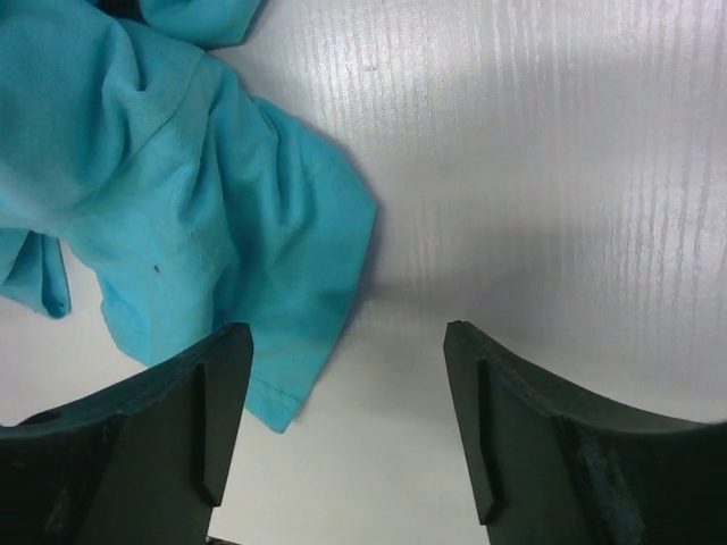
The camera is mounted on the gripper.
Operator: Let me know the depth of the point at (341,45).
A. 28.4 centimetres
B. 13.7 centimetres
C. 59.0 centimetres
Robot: B.
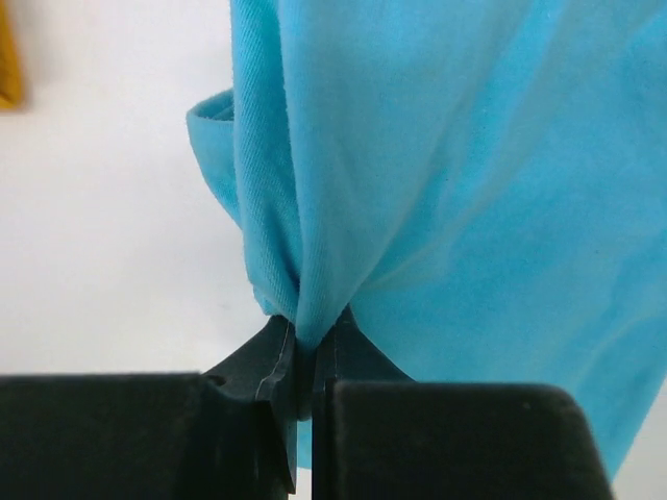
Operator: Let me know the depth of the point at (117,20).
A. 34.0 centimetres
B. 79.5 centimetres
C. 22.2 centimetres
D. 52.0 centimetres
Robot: C.
